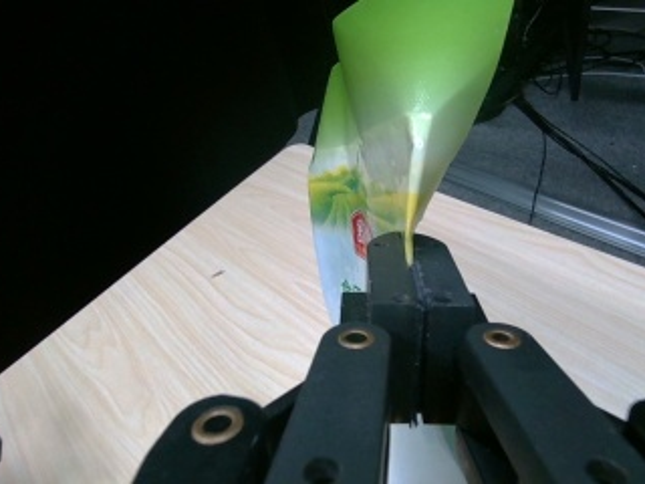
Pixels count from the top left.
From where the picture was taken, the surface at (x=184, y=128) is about 1.17 m away.
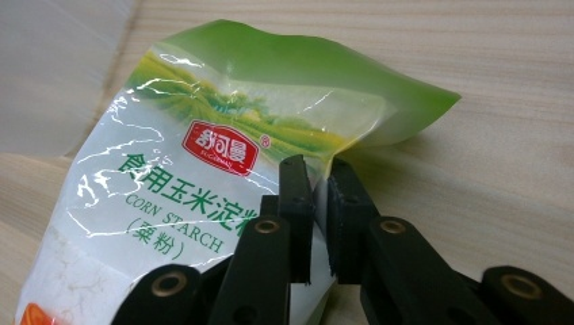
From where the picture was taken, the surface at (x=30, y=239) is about 0.20 m away.
